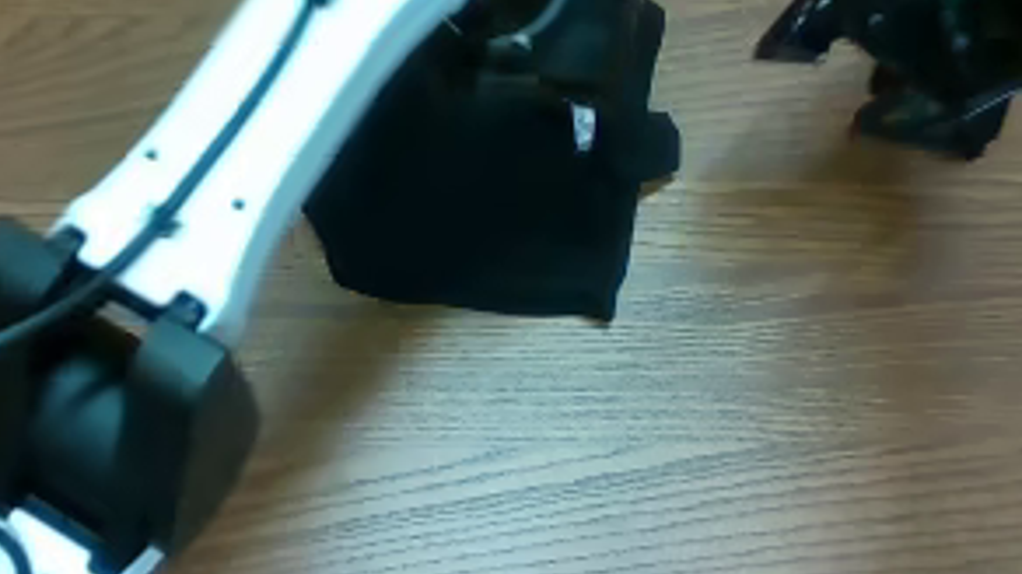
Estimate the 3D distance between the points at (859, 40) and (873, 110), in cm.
12.2
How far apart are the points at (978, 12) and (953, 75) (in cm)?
4.2
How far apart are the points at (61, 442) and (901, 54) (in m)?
0.44
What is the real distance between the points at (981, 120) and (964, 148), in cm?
2.4
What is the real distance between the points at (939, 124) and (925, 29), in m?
0.06
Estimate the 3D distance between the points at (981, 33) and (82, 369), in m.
0.43
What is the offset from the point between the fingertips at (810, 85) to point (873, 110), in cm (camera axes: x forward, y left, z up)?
0.2, -3.5, -1.3
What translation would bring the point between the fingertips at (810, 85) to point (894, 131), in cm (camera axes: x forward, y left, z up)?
-2.4, -3.8, -2.6
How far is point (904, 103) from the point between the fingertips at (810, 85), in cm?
8.9
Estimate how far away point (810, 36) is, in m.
0.78
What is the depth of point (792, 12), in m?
0.83
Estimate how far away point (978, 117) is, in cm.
77.9
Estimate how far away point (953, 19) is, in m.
0.73
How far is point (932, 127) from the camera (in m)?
0.79
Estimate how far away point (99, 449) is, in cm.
54.8
